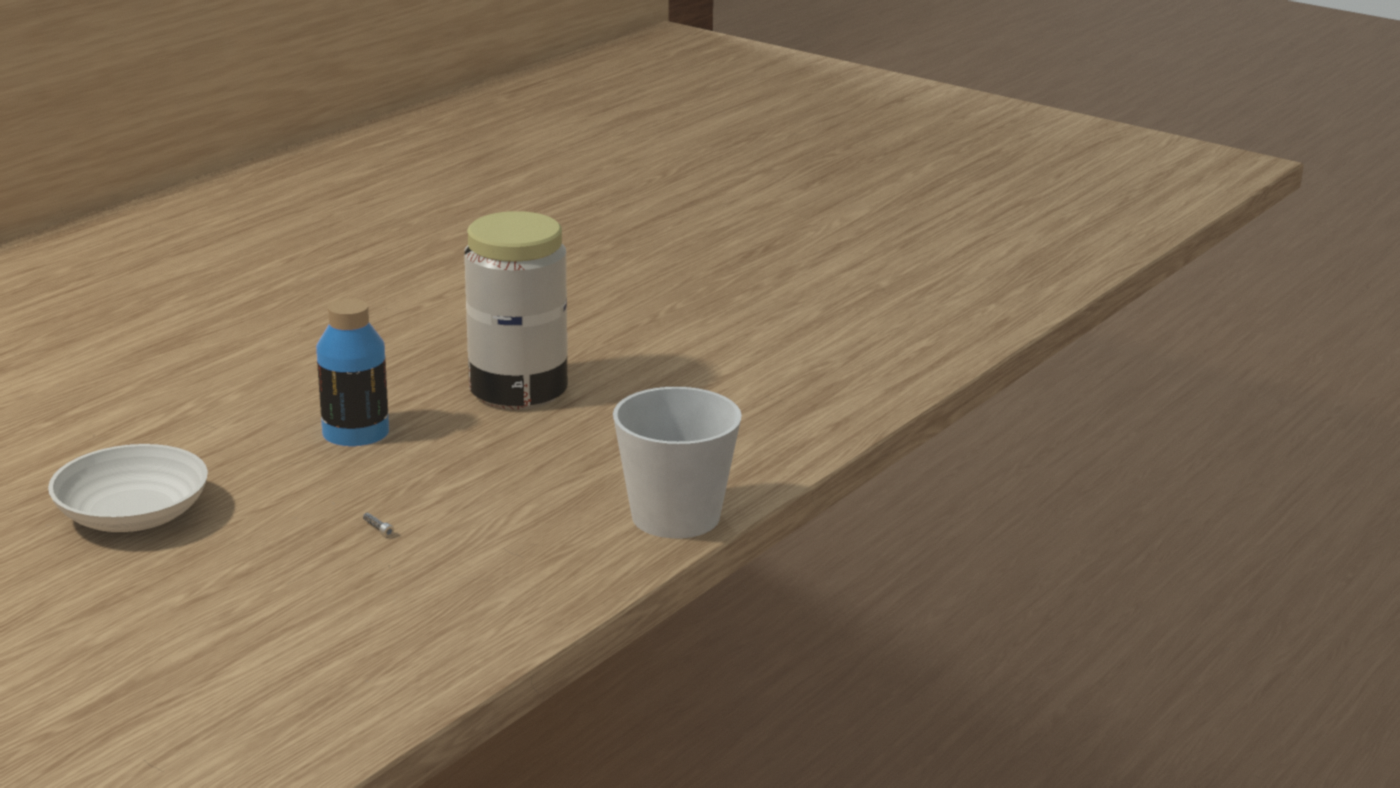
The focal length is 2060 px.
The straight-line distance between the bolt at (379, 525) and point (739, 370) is 0.4 m.
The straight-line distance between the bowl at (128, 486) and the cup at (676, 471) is 0.4 m.
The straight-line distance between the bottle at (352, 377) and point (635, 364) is 0.3 m.
